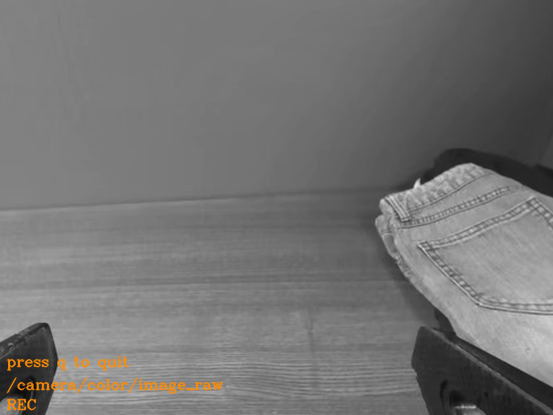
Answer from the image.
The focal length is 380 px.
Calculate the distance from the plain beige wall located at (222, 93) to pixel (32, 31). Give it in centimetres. 26.4 centimetres
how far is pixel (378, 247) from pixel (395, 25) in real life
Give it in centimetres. 29.9 centimetres
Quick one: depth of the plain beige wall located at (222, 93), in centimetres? 53.6 centimetres
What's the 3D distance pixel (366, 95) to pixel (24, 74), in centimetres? 48.9 centimetres
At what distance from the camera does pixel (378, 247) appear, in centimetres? 48.9 centimetres
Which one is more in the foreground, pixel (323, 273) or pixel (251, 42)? Pixel (323, 273)
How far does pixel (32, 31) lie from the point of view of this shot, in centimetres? 46.3 centimetres
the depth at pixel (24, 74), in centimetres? 48.8 centimetres
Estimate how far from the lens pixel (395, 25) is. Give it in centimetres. 51.7 centimetres
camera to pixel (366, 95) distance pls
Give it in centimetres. 56.3 centimetres
